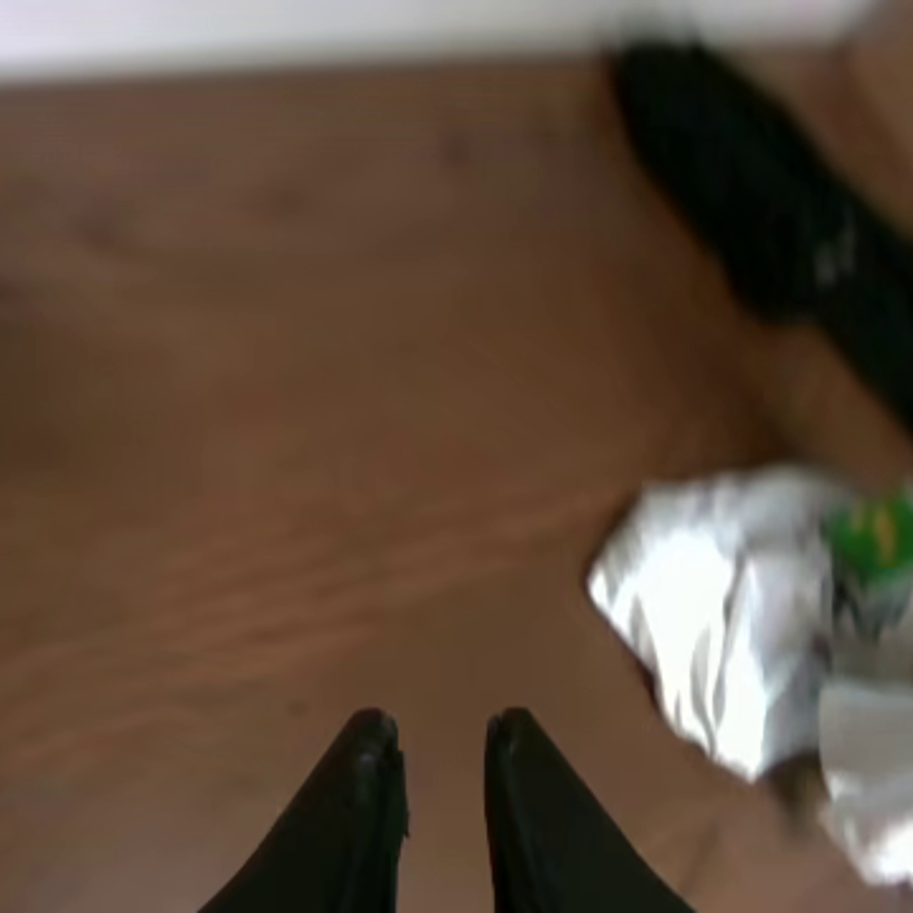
How far the fingers are from the cloth seen at column 711, row 582 in millimeters? Leave out the unit. -> 436
